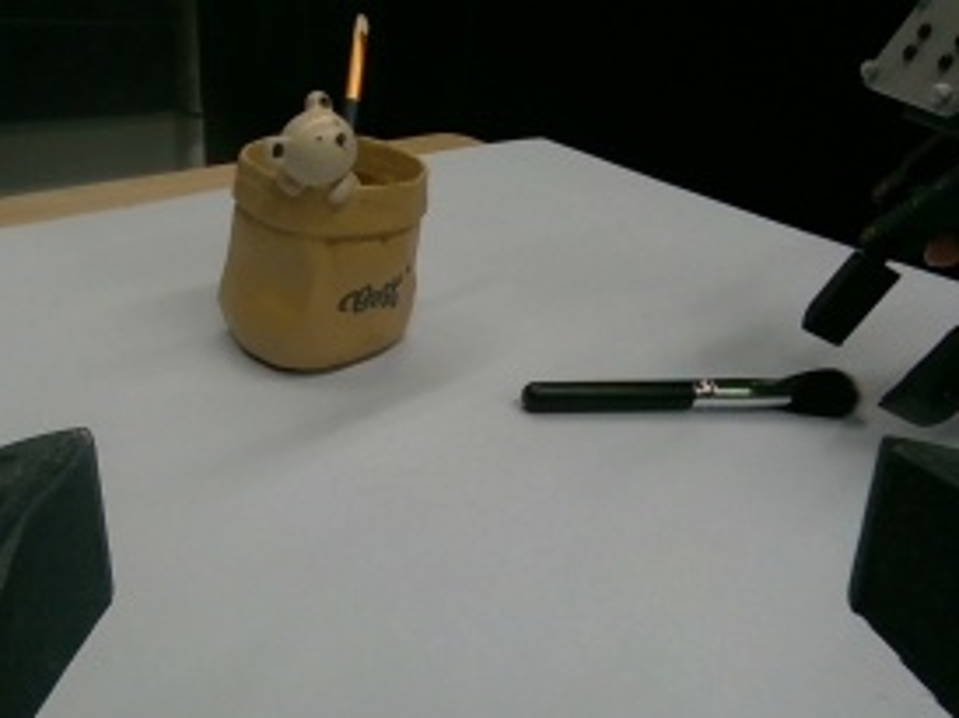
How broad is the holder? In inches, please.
3.0
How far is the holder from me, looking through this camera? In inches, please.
11.3
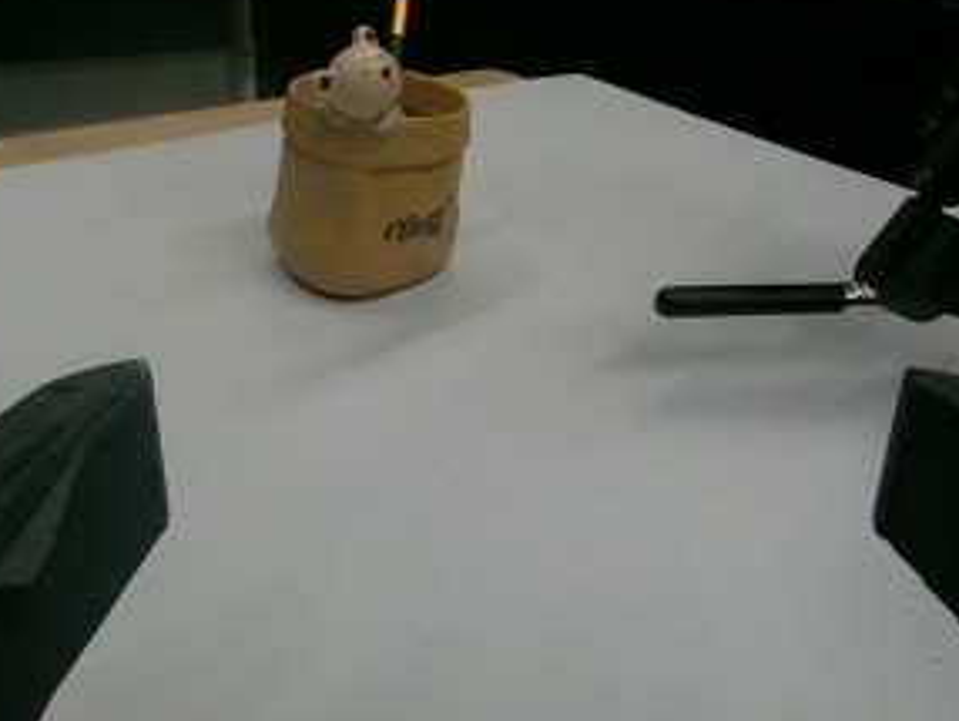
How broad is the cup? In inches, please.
2.9
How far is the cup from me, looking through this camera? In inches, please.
11.1
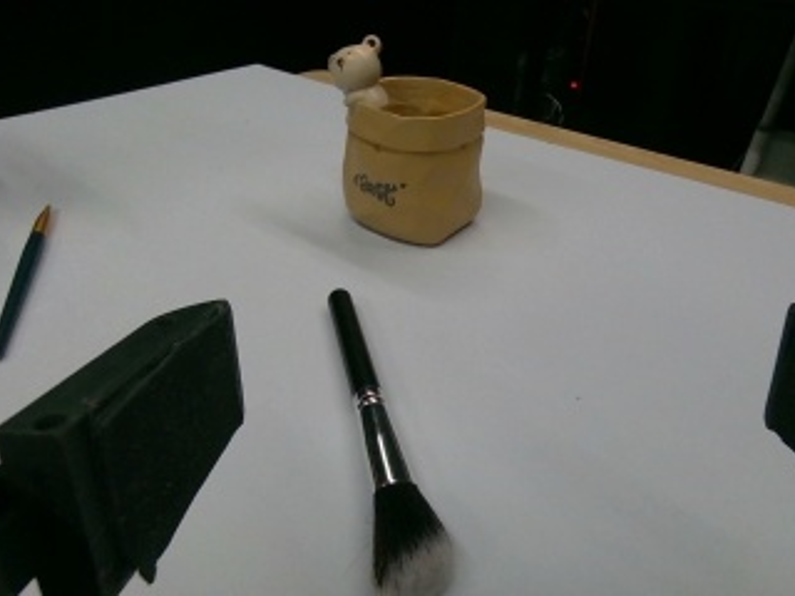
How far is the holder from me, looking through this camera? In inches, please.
11.2
